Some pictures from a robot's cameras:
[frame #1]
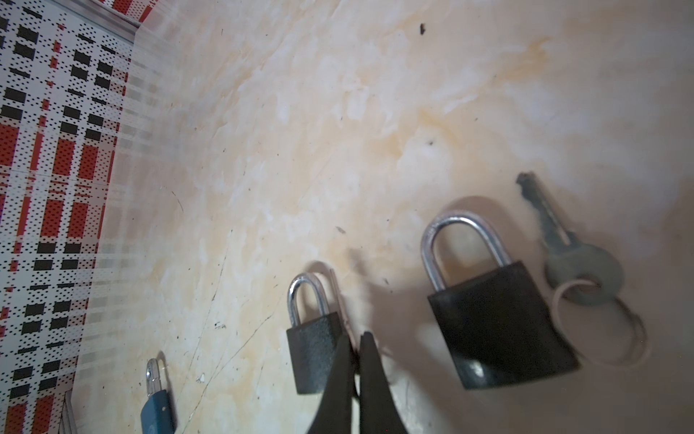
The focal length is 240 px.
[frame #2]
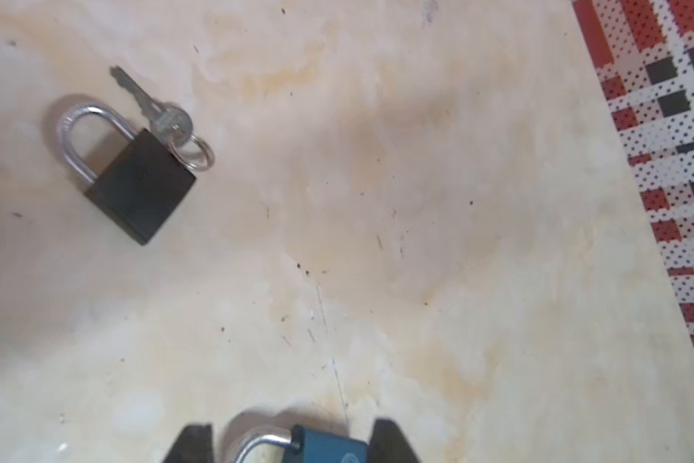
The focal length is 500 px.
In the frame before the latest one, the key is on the right.
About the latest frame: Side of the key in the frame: left.
